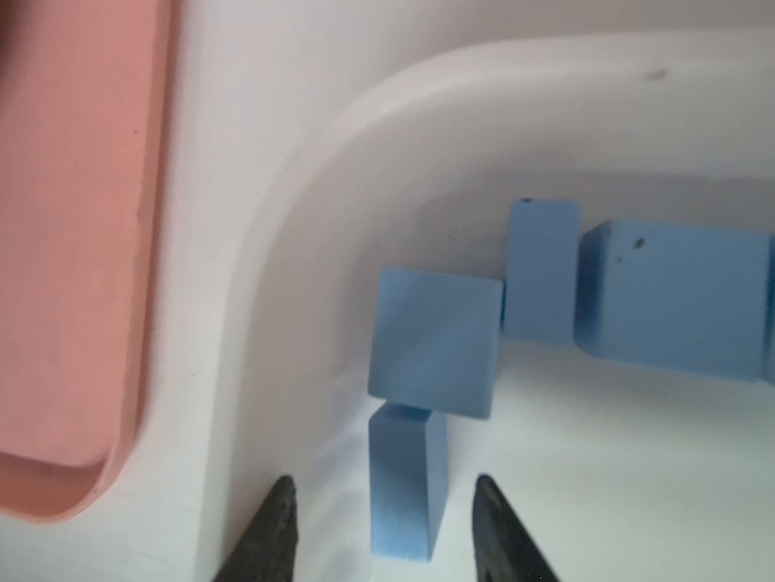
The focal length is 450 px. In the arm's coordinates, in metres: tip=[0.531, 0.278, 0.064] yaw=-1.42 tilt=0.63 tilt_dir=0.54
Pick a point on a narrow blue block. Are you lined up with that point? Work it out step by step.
Narrow blue block: pixel (544, 225)
Where the gripper would land if it went straight down: (399, 477)
Error right in the picture: about 0.034 m
Error up in the picture: about 0.056 m
Picture right, in the arm's axes = (cos(yaw), sin(yaw)) = (cos(-1.42), sin(-1.42)) = (0.150, -0.989)
Picture up, in the arm's axes = (-sin(yaw), cos(yaw)) = (0.989, 0.150)
Move = error right * picture right + error up * picture up = 0.034 * (0.150, -0.989) + 0.056 * (0.989, 0.150) = (0.060, -0.025) m
Goal = tip + move = (0.531, 0.278) + (0.060, -0.025) = (0.591, 0.253) m
Distance to move = sqrt(0.060^2 + (-0.025)^2) = 0.065 m
Lined up (within 0.02 m)? 0.065 >= 0.02, so no
